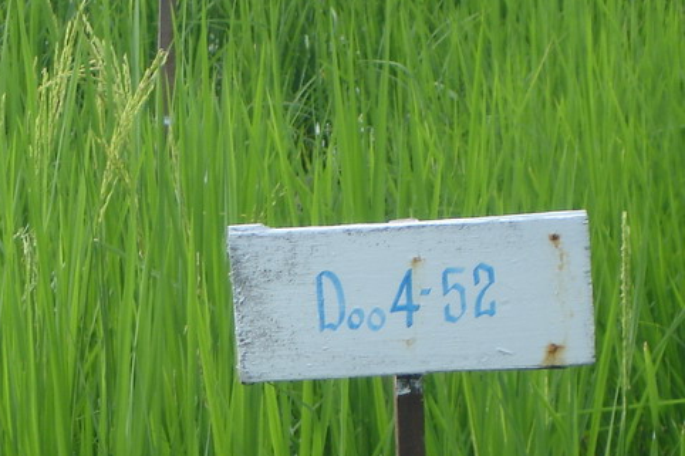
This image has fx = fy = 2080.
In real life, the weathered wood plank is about 0.8 ft long.
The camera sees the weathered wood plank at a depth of 4.5 ft.
